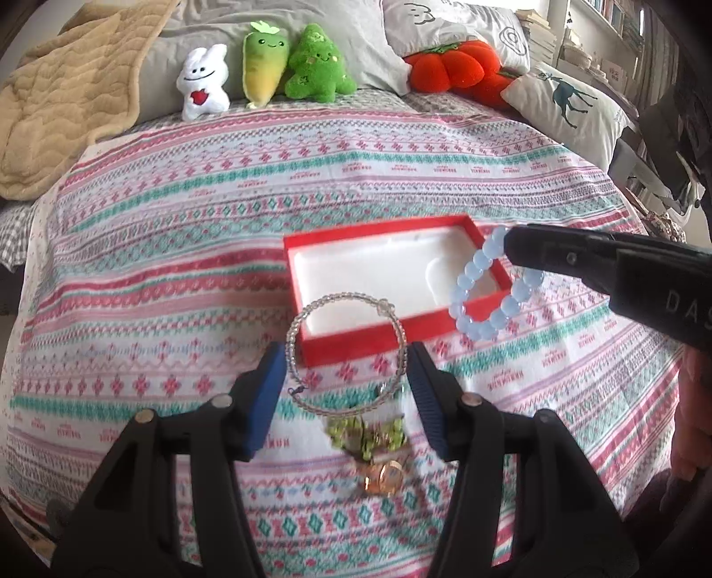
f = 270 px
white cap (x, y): white cap not found
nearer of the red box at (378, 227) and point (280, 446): point (280, 446)
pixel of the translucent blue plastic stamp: not visible
